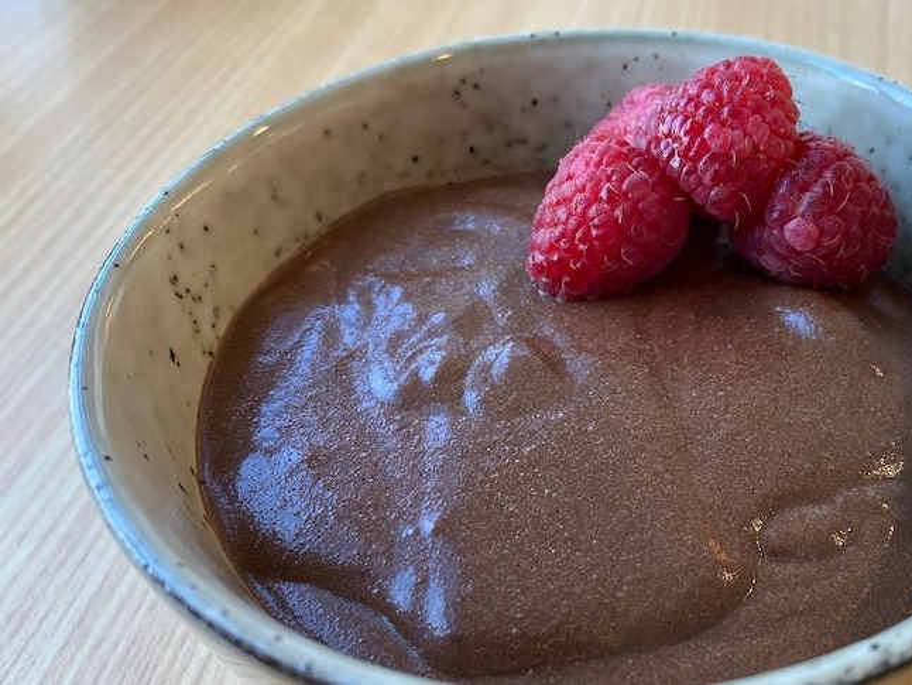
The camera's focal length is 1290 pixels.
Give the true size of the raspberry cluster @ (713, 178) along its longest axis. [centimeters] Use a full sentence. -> The estimated length of the raspberry cluster @ (713, 178) is 4.4 cm.
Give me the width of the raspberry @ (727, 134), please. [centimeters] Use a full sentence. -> The raspberry @ (727, 134) has a width of 1.8 cm.
